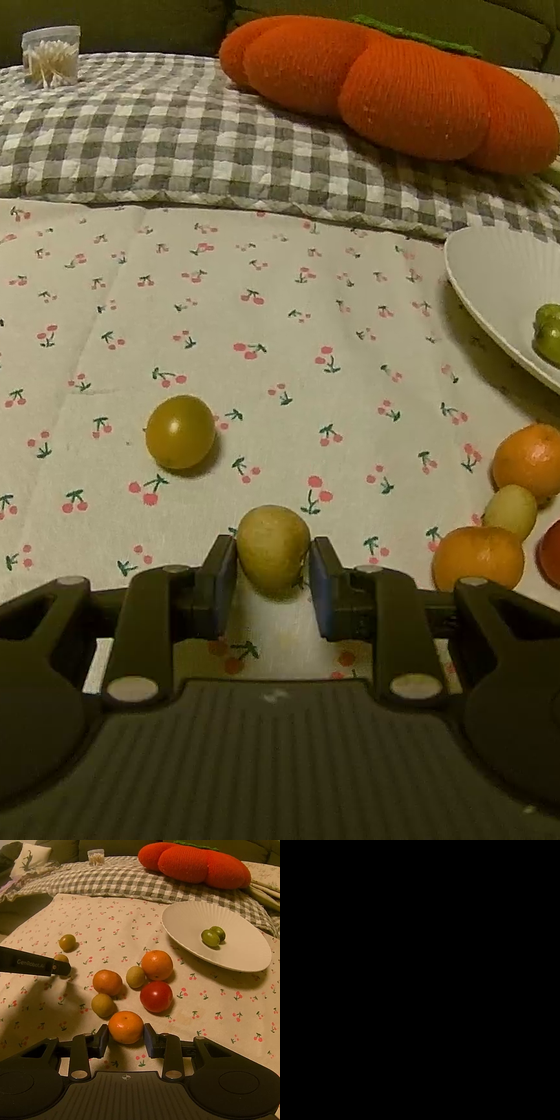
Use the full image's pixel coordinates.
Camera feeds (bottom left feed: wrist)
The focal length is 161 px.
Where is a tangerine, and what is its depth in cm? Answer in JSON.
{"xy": [125, 1026], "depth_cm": 12.4}
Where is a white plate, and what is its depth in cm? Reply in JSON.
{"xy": [240, 960], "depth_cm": 20.8}
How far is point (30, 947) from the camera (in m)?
0.286
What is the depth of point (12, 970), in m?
0.100
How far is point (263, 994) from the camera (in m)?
0.184
